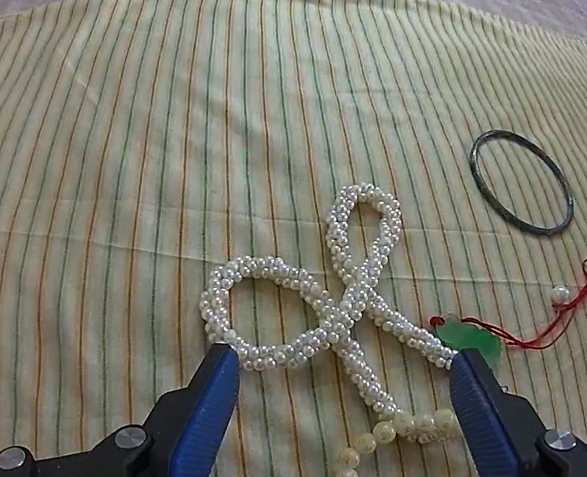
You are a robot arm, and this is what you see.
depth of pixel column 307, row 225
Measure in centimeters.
17.2 cm
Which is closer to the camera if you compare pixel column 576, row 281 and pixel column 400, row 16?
pixel column 576, row 281
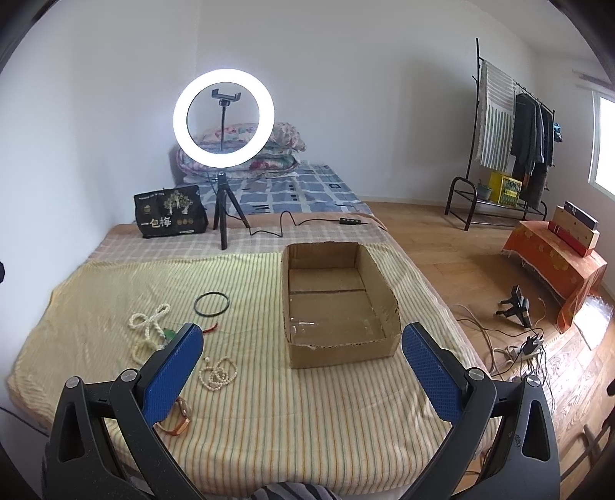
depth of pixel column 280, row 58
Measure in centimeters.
126.7 cm
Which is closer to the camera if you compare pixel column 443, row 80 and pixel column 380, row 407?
pixel column 380, row 407
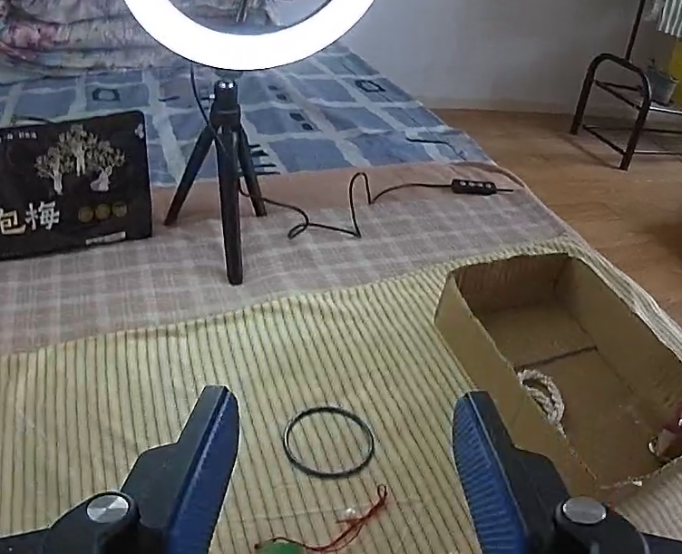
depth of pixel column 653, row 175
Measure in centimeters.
188.0 cm
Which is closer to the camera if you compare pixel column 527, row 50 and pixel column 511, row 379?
pixel column 511, row 379
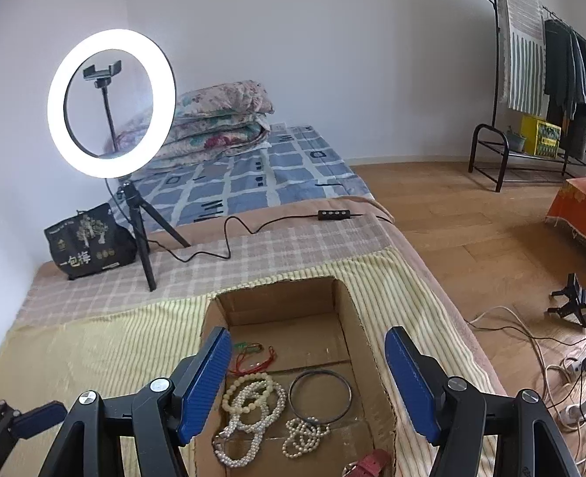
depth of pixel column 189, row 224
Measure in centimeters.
61.8 cm
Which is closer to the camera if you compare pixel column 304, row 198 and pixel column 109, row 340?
pixel column 109, row 340
